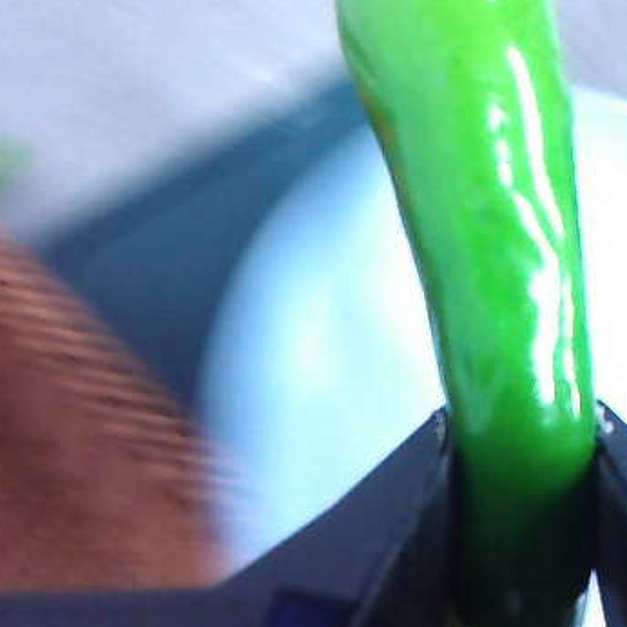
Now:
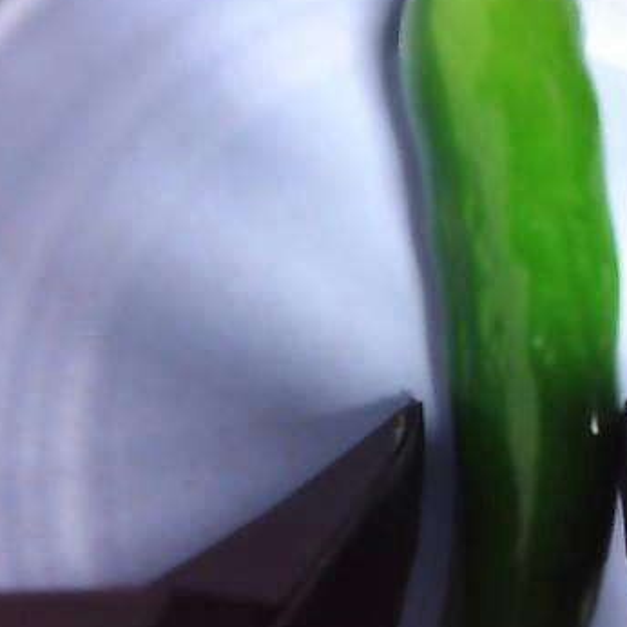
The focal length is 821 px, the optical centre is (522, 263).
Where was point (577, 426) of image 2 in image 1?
moved
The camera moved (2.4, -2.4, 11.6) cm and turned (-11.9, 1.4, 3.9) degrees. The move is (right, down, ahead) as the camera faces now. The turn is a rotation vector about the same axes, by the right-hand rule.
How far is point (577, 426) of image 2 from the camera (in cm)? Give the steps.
In image 1: it moved, so can't triangulate
Depth ≈ 12.5 cm
